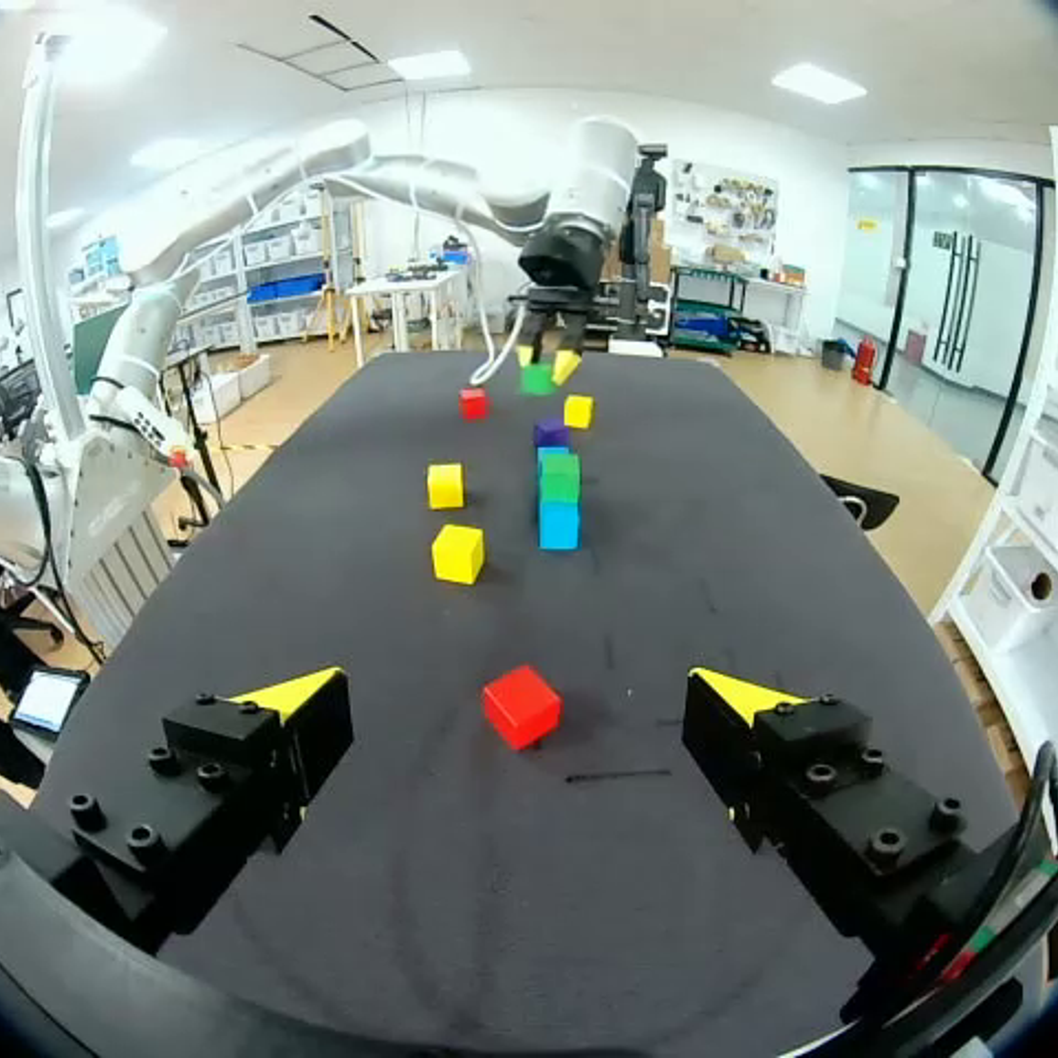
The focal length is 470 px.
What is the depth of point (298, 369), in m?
3.340
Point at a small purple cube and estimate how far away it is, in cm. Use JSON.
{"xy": [552, 435], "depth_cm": 50.5}
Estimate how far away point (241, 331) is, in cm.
349.8
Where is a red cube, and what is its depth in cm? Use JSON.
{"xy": [523, 706], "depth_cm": 22.6}
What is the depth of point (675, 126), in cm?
319.6
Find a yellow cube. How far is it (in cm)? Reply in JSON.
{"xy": [459, 549], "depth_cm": 33.2}
